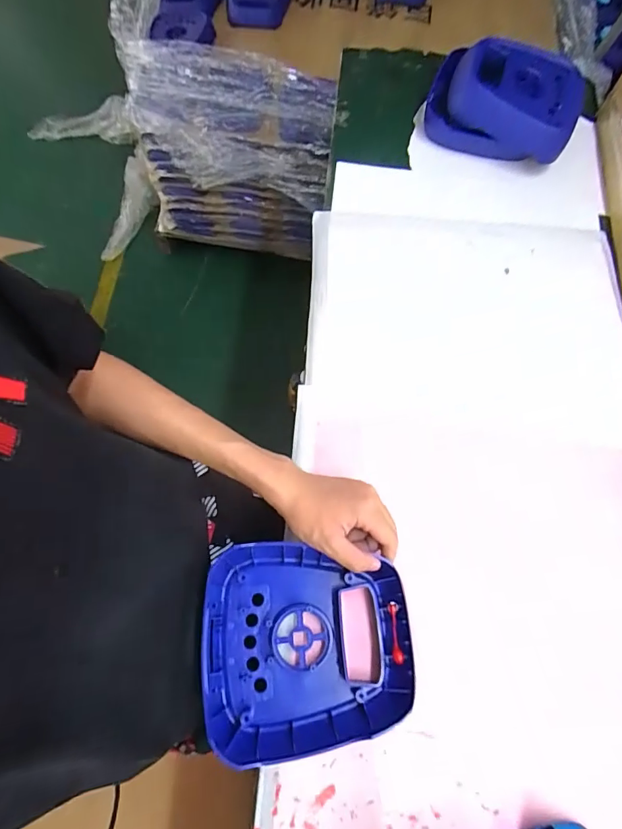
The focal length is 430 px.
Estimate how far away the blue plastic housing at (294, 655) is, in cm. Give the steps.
Opposite edges: (294, 541), (294, 760)
True size ≈ 19.8 cm
Size in pixels = 760 − 541 = 219 px
Distance from the camera = focal length × true size / size in pixels = 430 × 19.8 / 219 = 38.9 cm
